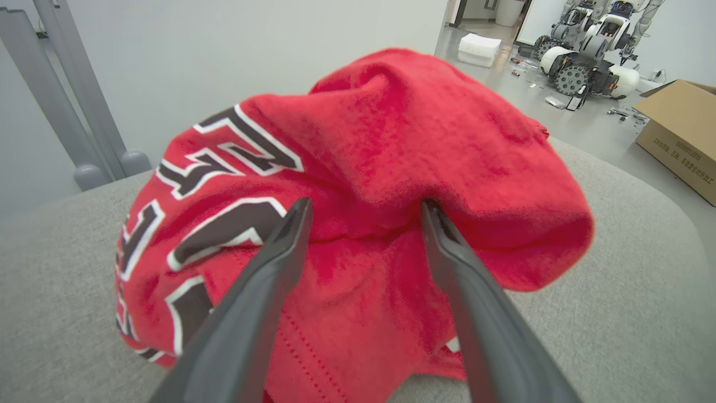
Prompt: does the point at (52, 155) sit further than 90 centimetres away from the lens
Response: No.

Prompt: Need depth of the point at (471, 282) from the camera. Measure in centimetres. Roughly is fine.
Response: Around 7 centimetres.

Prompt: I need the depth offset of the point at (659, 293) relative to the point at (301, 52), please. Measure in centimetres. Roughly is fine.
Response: Around -37 centimetres.

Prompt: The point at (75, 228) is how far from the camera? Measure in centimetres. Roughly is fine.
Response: Around 20 centimetres.

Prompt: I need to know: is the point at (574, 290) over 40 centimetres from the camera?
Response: No.

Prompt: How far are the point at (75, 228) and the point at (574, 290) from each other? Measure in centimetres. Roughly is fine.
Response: Around 40 centimetres.

